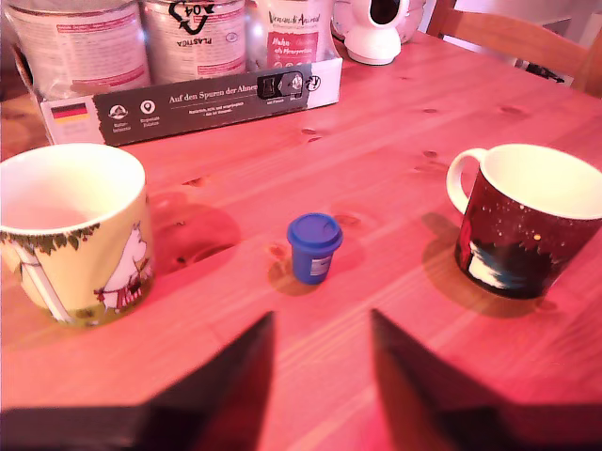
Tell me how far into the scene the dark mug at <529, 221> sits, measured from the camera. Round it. Close to 25 cm.
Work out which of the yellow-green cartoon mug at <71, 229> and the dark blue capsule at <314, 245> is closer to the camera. Closer: the yellow-green cartoon mug
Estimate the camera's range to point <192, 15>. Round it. 37 cm.
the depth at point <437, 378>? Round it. Around 9 cm.
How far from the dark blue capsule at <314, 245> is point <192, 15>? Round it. It's about 24 cm.
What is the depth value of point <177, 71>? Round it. Roughly 40 cm from the viewpoint.
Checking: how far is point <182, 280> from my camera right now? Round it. Looks like 28 cm.
